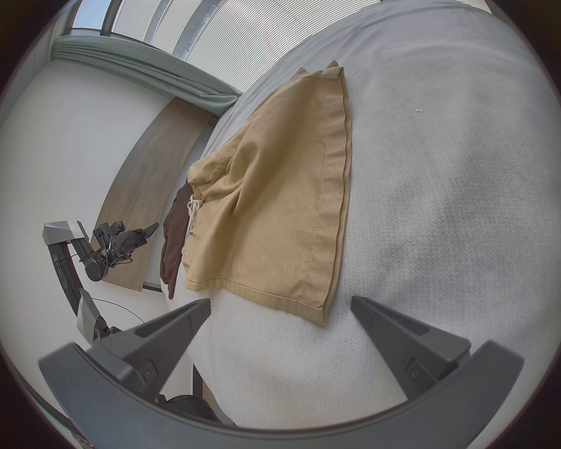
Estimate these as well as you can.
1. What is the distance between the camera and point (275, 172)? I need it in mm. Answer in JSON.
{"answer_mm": 161}
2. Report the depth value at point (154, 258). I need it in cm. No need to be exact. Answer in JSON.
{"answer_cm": 76}
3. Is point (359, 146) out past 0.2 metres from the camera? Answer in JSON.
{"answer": false}
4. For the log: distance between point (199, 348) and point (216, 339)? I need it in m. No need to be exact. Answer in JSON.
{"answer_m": 0.08}
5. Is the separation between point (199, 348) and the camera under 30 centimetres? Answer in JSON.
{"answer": true}
